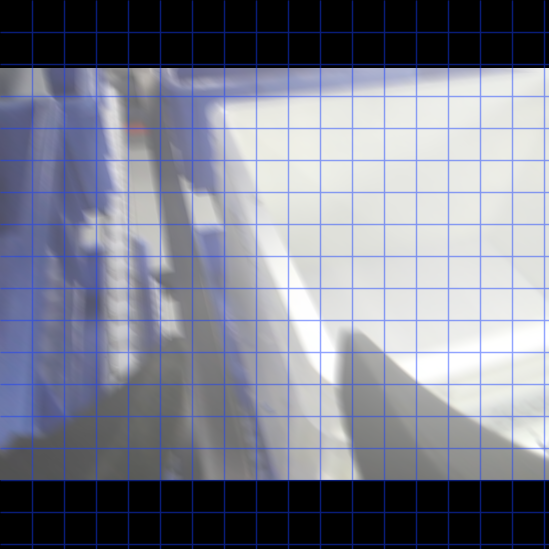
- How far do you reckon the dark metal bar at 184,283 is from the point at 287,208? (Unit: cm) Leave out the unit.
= 15.0
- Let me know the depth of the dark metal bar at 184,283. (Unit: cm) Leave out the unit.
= 49.7
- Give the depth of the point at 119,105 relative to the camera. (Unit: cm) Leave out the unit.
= 91.4
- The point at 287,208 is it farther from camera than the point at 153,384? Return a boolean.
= true
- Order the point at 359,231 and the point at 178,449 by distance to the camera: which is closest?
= point at 178,449
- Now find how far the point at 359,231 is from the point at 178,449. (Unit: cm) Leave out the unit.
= 31.0
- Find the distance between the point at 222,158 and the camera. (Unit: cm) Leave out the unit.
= 34.0
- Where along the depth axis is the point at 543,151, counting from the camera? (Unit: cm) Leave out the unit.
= 48.9
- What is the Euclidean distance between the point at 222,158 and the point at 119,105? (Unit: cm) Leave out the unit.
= 68.1
